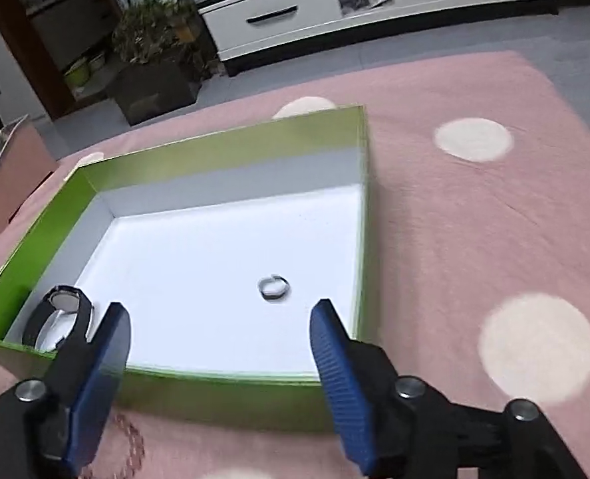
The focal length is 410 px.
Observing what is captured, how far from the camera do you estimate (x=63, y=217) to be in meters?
0.335

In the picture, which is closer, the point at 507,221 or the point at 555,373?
the point at 555,373

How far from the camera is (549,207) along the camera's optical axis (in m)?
0.258

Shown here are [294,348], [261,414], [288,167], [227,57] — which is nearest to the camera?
[261,414]

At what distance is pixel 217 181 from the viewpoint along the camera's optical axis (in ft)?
1.143

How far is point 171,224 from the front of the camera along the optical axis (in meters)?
0.368

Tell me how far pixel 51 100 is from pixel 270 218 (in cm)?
276.7

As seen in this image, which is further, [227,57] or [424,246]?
[227,57]

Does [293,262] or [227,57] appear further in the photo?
[227,57]

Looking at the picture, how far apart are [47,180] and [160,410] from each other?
501mm

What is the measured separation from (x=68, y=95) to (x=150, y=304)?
9.575ft

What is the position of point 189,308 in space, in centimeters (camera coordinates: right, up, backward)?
(-7.6, -5.1, -29.0)

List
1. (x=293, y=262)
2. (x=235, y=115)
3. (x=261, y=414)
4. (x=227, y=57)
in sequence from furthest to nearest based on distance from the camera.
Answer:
1. (x=227, y=57)
2. (x=235, y=115)
3. (x=293, y=262)
4. (x=261, y=414)

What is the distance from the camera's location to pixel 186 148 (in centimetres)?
32.7

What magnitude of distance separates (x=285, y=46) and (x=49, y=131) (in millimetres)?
1716

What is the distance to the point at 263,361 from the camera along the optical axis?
0.244 meters

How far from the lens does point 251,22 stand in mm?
1623

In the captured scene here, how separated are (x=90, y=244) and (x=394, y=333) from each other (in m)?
0.296

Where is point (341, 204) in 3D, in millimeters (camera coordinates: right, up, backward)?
(37, 27, -323)

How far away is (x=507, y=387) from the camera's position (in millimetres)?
188

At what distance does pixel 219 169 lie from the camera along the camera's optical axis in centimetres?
33.8

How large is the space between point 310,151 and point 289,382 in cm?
20.5

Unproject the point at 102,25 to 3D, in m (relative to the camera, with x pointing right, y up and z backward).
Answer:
(-1.724, 1.989, -3.112)
